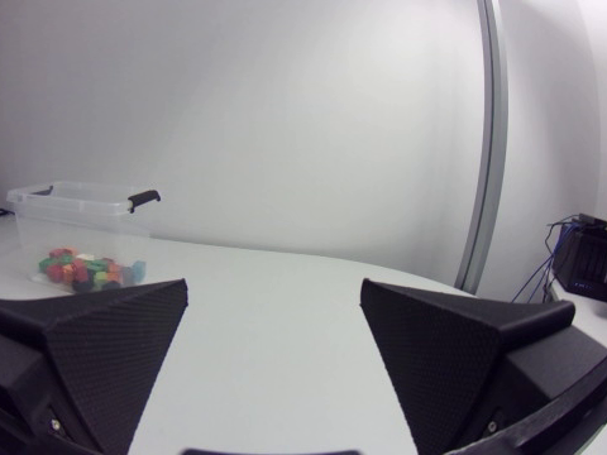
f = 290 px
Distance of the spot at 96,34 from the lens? Depth: 57.7 centimeters.
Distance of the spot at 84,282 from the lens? Depth: 37.5 centimeters.
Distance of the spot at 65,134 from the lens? Depth: 65.0 centimeters.
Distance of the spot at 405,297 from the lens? Depth: 7.7 centimeters.
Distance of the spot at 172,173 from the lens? Depth: 73.6 centimeters.
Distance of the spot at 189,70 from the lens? Depth: 66.6 centimeters.
